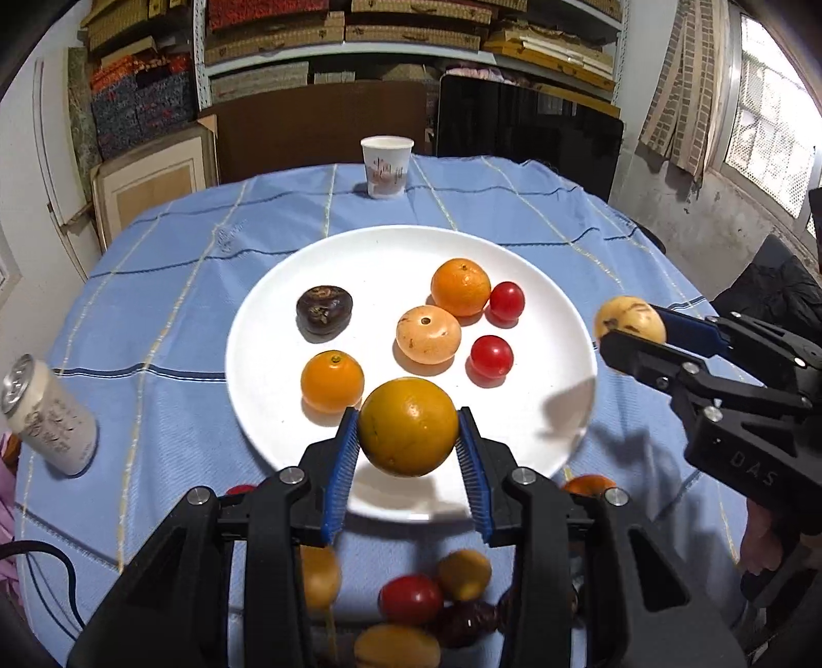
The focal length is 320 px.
Before I do anything, I need to know how wide the dark brown fruit at (323, 307) is. (Unit: inches) Use a full sentence. -> In reality, the dark brown fruit at (323, 307) is 1.6 in wide.
how far away is the white oval plate at (538, 411) from the camera in this shot
(Unit: inches) Use a full sentence. -> The estimated depth of the white oval plate at (538, 411) from the camera is 7.6 in.
what depth is the paper cup at (386, 156) at
(Unit: inches) Use a full sentence. -> The distance between the camera and the paper cup at (386, 156) comes out to 14.3 in.
